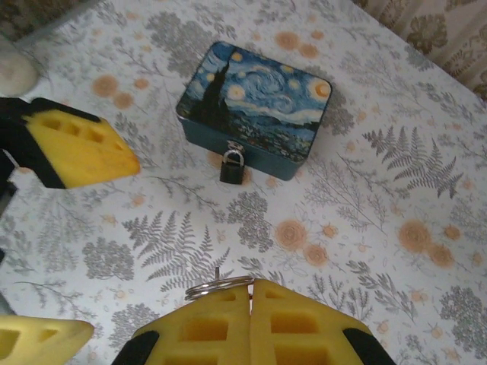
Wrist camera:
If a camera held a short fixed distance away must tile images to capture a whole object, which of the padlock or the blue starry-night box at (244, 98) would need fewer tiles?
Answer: the padlock
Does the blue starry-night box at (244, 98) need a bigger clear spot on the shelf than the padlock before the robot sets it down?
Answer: yes
